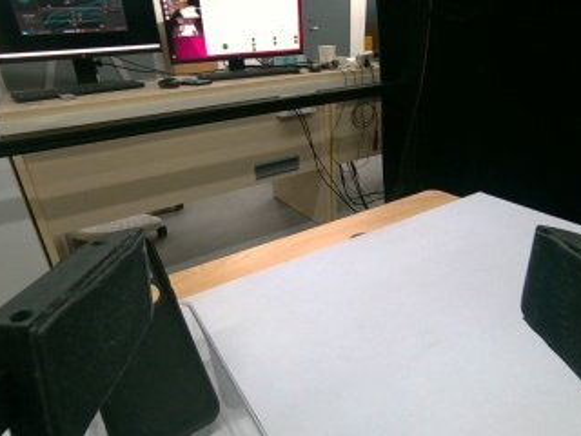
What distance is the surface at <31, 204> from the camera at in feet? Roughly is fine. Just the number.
4
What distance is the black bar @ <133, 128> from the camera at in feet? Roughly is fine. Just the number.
3
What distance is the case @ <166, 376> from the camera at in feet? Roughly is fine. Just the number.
1
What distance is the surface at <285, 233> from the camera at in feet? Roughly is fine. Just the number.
6
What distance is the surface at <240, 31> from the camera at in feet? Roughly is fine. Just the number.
6
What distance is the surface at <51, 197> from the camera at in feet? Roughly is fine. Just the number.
4
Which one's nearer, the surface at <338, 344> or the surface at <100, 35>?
surface at <338, 344>
